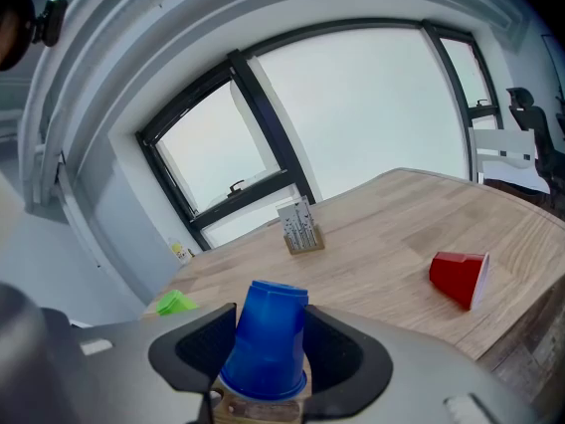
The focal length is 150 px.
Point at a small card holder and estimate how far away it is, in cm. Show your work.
Position in the image: (300, 228)
Edge pixels: (284, 233), (313, 221)
Size in pixels = √((313 - 284)² + (233 - 221)²) = 31 px
Actual size ≈ 8.7 cm
Depth = focal length × actual size / size in pixels = 150 × 8.7 / 31 = 42.1 cm
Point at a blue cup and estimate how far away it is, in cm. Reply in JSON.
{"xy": [268, 333], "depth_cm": 8.5}
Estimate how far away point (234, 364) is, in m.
0.083
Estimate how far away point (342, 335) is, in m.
0.055
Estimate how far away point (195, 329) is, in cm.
5.5
